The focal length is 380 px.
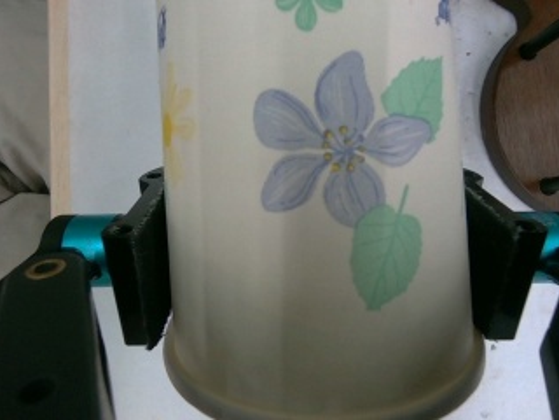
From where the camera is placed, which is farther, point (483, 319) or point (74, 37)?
point (74, 37)

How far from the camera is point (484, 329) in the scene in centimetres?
7.7

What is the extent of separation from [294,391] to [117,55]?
178 mm

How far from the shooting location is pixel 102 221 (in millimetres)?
74

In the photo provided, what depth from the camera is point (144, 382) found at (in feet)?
0.575

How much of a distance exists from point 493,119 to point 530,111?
0.057 ft

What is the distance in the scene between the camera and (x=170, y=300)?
80 millimetres

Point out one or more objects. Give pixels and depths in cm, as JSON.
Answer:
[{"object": "flowered paper cup", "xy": [317, 217], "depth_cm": 5.1}]

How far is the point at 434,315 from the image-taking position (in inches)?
2.38

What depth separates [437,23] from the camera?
0.177 feet

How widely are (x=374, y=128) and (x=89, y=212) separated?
16.2 cm

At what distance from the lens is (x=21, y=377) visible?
0.044 metres

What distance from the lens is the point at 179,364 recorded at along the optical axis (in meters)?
0.067

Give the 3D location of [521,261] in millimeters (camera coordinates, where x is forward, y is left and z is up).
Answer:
(68, -44, -9)

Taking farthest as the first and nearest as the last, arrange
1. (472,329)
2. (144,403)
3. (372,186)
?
(144,403)
(472,329)
(372,186)

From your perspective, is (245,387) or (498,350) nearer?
(245,387)

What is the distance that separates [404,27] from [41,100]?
14.25 inches

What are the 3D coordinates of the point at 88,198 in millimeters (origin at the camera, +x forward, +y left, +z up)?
(177, 90, 5)
